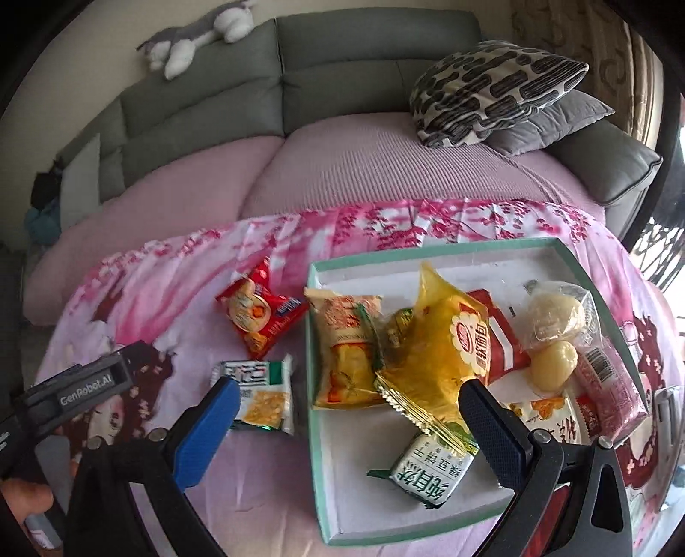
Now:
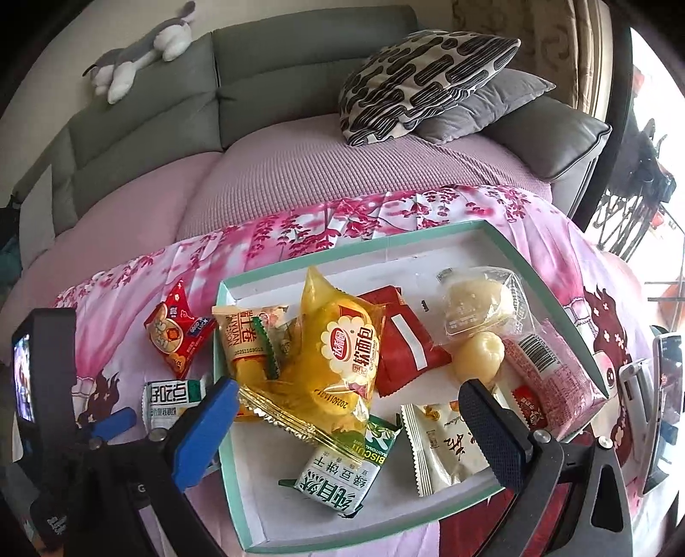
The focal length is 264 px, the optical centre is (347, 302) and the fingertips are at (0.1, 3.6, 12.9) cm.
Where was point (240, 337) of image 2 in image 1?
[343, 323]
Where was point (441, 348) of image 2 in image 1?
[526, 352]
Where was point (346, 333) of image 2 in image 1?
[467, 328]
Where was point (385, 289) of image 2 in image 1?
[479, 292]
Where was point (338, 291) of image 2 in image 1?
[451, 288]
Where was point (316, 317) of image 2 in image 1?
[435, 310]
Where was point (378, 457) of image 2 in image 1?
[473, 449]
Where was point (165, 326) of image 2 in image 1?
[252, 302]
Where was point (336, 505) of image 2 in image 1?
[430, 495]
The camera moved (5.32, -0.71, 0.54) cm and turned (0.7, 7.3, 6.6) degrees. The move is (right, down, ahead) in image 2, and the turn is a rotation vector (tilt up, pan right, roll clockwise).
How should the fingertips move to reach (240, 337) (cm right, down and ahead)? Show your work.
In image 1: (343, 323)
Lens distortion: too large to triangulate
Estimated depth ≈ 18.1 cm
Right of the camera ≈ -7.9 cm
Down from the camera ≈ 2.6 cm
Offset = (right, down, depth) − fingertips = (-7.9, 2.6, 18.1) − (0.1, 3.6, 12.9) = (-8.0, -1.0, 5.2) cm
Between the fingers? no
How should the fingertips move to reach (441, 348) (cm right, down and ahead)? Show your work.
In image 1: (526, 352)
Lens distortion: too large to triangulate
Estimated depth ≈ 18.1 cm
Right of the camera ≈ 6.8 cm
Down from the camera ≈ 3.3 cm
Offset = (right, down, depth) − fingertips = (6.8, 3.3, 18.1) − (0.1, 3.6, 12.9) = (6.7, -0.3, 5.2) cm
Between the fingers? no
